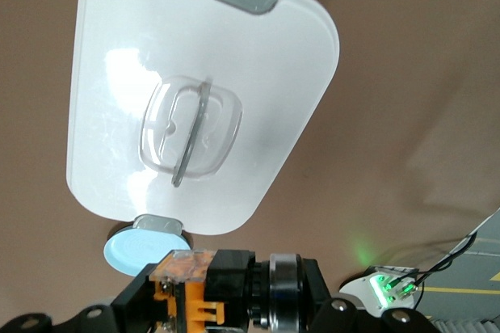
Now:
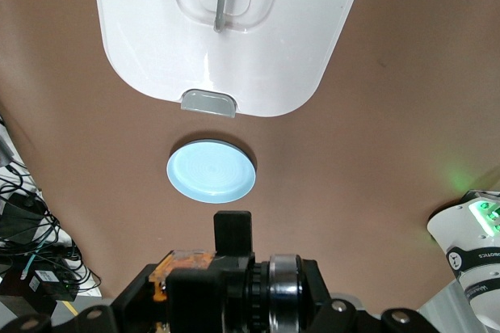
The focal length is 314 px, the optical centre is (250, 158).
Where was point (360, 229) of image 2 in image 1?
hidden
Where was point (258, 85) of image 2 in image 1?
[203, 214]
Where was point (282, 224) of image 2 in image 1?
hidden
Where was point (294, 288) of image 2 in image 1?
moved
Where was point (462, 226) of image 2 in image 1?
[364, 296]
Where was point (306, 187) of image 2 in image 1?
hidden
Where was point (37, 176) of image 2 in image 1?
out of view
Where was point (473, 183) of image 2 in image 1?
[374, 260]
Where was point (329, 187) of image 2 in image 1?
hidden
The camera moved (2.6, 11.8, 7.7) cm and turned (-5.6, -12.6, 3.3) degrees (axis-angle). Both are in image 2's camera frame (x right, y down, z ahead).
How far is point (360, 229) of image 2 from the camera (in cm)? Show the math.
Match in image 1: hidden, so can't triangulate
Depth by eye ≈ 84.1 cm
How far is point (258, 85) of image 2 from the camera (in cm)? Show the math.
Match in image 1: (203, 214)
Lens distortion: small
Corrected for the turn = (203, 214) rotated by (5.6, 12.6, -3.3) degrees = (275, 183)
Disparity in y = 183 - 85 = 98 px
Pixels from centre = 183 - 158 = 25 px
Depth = (focal length × move down - pixels from centre × move ahead) / disparity = (314 × 11.8 - 25 × 7.7) / 98 = (3705.2 - 192.5) / 98 = 3512.7 / 98 = 35.8 cm
